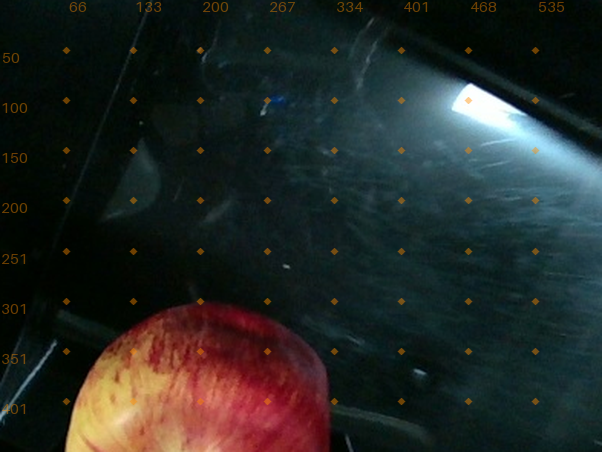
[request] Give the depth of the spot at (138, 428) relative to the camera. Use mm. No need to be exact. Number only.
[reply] 123
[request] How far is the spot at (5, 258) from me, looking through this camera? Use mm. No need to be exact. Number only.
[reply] 184
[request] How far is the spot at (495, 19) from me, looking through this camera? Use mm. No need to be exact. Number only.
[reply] 150
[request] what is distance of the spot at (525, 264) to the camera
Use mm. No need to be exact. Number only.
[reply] 224
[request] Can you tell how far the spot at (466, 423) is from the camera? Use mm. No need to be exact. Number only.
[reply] 241
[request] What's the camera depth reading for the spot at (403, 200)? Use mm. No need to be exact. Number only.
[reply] 218
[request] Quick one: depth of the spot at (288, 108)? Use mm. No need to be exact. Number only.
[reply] 210
